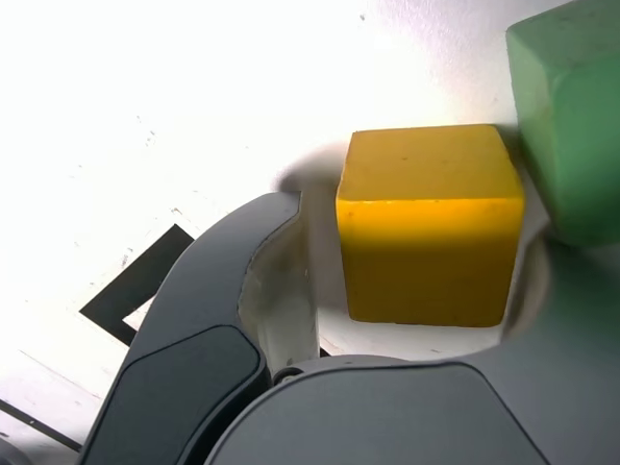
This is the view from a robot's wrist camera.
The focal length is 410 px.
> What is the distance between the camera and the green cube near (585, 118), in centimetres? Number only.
7.2
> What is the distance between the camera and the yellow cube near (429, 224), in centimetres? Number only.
9.1
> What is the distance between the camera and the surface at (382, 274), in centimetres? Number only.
10.2
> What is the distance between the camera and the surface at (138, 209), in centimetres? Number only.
16.1
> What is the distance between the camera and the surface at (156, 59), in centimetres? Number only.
12.3
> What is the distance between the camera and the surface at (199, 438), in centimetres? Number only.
5.8
